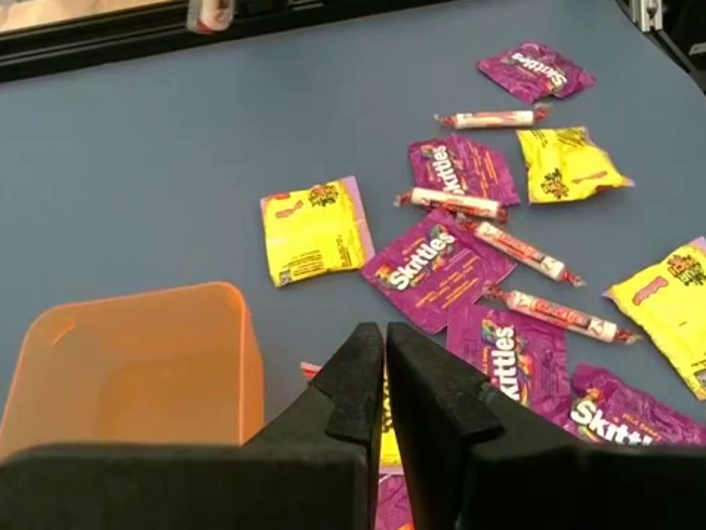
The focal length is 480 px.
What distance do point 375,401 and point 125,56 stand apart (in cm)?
57.8

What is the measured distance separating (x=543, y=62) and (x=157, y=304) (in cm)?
39.4

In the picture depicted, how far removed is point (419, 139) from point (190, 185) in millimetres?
199

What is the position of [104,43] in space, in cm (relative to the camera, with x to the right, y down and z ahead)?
(-27.4, -24.4, 52.0)

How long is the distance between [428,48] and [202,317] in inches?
14.02

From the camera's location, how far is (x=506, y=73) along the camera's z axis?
442mm

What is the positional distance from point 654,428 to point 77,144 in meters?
0.513

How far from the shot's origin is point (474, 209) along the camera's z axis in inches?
13.81

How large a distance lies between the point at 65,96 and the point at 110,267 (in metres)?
0.253

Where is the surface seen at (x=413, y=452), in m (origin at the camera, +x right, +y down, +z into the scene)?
(0.011, 0.034, 0.087)

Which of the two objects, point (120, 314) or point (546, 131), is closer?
point (120, 314)

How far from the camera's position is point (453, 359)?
0.279 feet

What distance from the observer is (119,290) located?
354 mm

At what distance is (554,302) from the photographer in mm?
313

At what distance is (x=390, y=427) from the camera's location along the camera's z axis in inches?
10.54

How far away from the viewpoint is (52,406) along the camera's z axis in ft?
0.872

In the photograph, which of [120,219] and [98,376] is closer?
[98,376]

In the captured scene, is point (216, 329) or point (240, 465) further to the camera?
point (216, 329)

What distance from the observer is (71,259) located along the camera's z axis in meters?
0.375

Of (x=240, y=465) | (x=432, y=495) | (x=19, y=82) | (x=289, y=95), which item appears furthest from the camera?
(x=19, y=82)

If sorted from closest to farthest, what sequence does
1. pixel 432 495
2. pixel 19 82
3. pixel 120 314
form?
1. pixel 432 495
2. pixel 120 314
3. pixel 19 82

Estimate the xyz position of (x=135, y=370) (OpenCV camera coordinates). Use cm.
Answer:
(-14.4, 7.0, 31.3)

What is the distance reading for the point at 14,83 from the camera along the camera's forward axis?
1.720 ft
